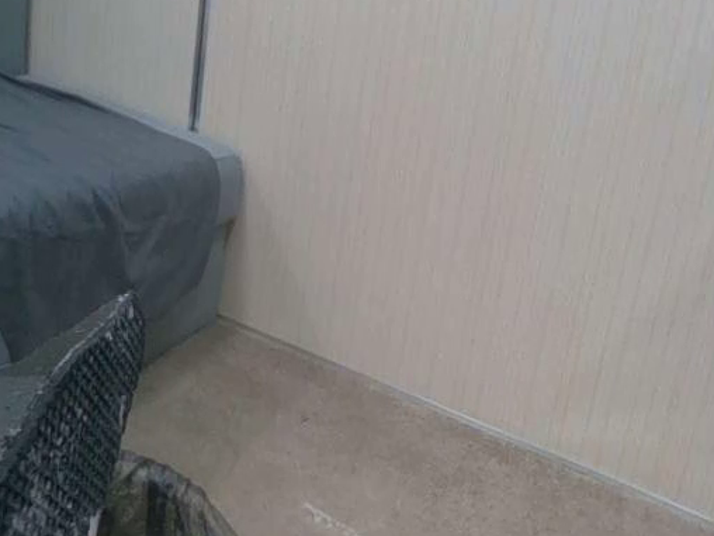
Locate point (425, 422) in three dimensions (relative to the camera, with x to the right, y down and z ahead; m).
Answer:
(0.132, 0.225, 1.319)

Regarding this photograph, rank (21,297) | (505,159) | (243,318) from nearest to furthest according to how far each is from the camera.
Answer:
(21,297) → (505,159) → (243,318)

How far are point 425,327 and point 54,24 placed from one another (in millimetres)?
976

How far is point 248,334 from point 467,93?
59.8 centimetres

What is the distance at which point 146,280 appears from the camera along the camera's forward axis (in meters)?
1.15

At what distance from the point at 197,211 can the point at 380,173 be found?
0.35 metres

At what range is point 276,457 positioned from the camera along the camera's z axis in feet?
3.68

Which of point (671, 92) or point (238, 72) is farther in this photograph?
point (238, 72)

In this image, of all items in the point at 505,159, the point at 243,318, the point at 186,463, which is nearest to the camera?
the point at 186,463

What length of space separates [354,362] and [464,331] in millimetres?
244

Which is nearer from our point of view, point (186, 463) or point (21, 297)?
point (21, 297)

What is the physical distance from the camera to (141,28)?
148.6 cm

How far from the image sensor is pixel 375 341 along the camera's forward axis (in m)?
1.42

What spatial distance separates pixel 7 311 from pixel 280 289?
2.177 feet

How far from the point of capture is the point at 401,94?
130.5 cm

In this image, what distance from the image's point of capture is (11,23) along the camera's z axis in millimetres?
1528

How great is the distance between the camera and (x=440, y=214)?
1318 millimetres

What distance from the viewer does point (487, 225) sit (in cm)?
128.8

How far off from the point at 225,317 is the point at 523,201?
68.2 cm

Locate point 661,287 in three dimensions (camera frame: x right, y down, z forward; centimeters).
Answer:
(53.3, 2.6, 119.0)

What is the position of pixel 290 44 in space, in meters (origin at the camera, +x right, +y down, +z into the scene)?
(-0.131, -0.330, 1.370)

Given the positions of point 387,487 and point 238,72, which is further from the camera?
point 238,72

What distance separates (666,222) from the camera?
1167 millimetres
